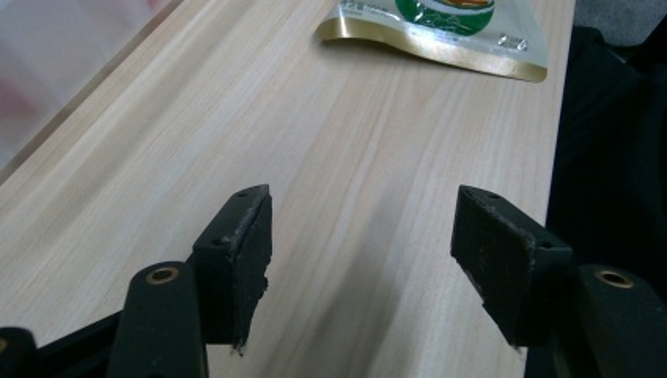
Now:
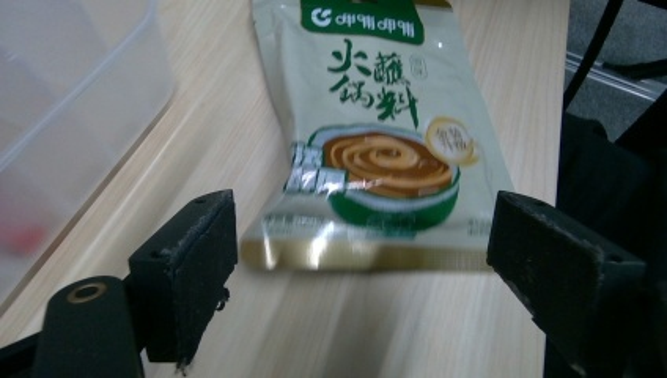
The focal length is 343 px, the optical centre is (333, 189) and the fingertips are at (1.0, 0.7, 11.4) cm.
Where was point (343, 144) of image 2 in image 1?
out of view
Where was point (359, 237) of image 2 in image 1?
[415, 27]
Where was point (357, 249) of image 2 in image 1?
[413, 38]
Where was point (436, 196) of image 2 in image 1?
[476, 9]
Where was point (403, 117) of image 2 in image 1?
out of view
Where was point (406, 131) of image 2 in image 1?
out of view
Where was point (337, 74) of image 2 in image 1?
out of view
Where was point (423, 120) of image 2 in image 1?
out of view
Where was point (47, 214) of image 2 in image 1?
out of view
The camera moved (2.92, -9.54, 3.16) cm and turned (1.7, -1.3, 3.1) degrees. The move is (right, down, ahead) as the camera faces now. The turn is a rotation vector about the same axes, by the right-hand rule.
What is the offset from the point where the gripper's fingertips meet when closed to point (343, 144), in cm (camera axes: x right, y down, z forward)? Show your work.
Same point in image 1: out of view, so can't triangulate
Depth by eye ≈ 14.9 cm
Right of the camera = (x − centre x) × depth ÷ focal length = (343 − 333) × 14.9 ÷ 343 = 0.4 cm
Down from the camera = (y − centre y) × depth ÷ focal length = (144 − 189) × 14.9 ÷ 343 = -2.0 cm
Offset = (right, down, depth) − fingertips = (0.4, -2.0, 14.9) − (1.0, 0.7, 11.4) = (-0.6, -2.7, 3.5) cm
Would the fingertips close on that exact spot? no
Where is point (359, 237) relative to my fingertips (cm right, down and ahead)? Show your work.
Same point in image 1: (415, 27)
Lens distortion: small
With the camera's turn undone = (415, 27) rotated by (-1.7, 1.3, -3.1) degrees = (414, 34)
Parallax in y = 34 − 237 = -203 px
Pixels from centre = 34 − 189 = -155 px
Depth = (focal length × move down − pixels from centre × move ahead) ÷ parallax = (343 × (-9.54) − (-155) × 3.16) ÷ (-203) = (-3272.22 − (-489.8)) ÷ (-203) = -2782.42 ÷ (-203) = 13.7 cm
Right of the camera = (x − centre x) × depth ÷ focal length = (359 − 333) × 13.7 ÷ 343 = 1.0 cm
Down from the camera = (y − centre y) × depth ÷ focal length = (237 − 189) × 13.7 ÷ 343 = 1.9 cm
Offset = (right, down, depth) − fingertips = (1.0, 1.9, 13.7) − (1.0, 0.7, 11.4) = (0.0, 1.2, 2.3) cm
Would the fingertips close on that exact spot? no
